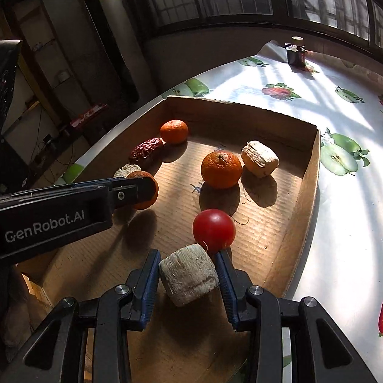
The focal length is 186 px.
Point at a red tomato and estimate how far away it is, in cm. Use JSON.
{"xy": [214, 230], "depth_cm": 11.8}
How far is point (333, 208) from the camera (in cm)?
13.1
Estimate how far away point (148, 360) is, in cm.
9.9
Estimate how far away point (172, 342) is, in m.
0.105
